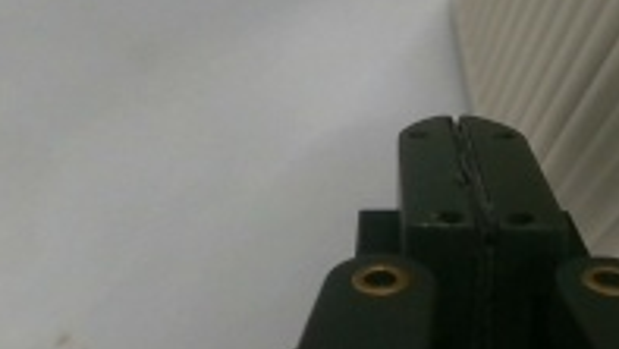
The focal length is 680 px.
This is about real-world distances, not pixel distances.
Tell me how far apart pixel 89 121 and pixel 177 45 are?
0.024 meters

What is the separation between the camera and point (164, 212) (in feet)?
0.434

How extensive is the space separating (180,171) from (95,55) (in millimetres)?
33

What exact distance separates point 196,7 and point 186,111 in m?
0.027

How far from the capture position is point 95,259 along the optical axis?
0.129 m

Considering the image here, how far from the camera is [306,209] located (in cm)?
13.2

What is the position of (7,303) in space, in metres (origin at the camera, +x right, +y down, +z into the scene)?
(-0.051, 0.022, 0.125)

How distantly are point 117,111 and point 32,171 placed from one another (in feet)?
0.063

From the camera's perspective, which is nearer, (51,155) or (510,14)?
(510,14)

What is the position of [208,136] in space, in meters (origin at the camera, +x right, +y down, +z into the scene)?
(-0.019, -0.007, 0.139)

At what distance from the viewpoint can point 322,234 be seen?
130 millimetres

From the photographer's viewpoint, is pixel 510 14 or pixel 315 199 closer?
pixel 510 14

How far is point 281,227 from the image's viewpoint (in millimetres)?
130

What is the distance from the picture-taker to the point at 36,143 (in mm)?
139

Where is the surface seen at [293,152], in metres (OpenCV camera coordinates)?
(-0.003, -0.004, 0.137)

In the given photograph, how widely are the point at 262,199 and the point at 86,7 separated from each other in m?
0.060

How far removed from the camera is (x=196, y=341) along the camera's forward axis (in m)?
0.121

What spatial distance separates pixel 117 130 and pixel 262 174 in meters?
0.030

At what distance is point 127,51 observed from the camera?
0.149m

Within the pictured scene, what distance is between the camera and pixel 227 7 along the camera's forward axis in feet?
0.506
